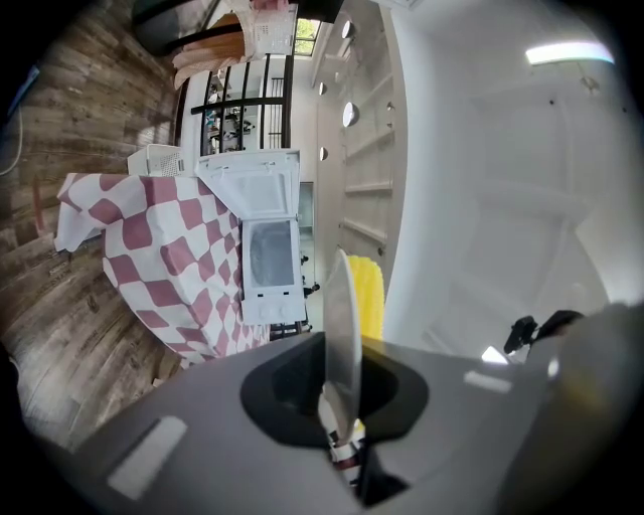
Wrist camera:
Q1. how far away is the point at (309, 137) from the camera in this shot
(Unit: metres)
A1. 4.54

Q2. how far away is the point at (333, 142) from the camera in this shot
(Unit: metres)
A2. 4.77

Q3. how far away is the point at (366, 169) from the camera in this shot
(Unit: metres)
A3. 4.29

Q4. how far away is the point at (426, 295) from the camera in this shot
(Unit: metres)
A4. 2.21

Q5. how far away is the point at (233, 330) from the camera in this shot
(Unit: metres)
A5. 0.44

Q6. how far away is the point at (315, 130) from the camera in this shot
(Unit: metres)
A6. 4.46

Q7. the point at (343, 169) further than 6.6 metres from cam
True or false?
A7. false

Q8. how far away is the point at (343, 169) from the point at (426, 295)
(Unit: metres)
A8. 5.12

